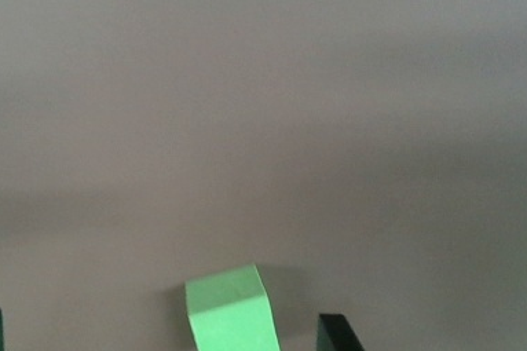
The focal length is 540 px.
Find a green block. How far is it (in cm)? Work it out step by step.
Pixel: (234, 325)
Endpoints: (194, 337), (273, 315)
Span in pixels = √((273 - 194)² + (337 - 315)²) = 82 px
Actual span ≈ 6.1 cm
Depth = focal length × actual span / span in pixels = 540 × 6.1 / 82 = 40.2 cm
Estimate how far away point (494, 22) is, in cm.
39.0
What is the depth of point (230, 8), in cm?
37.8
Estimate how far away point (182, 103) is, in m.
0.399
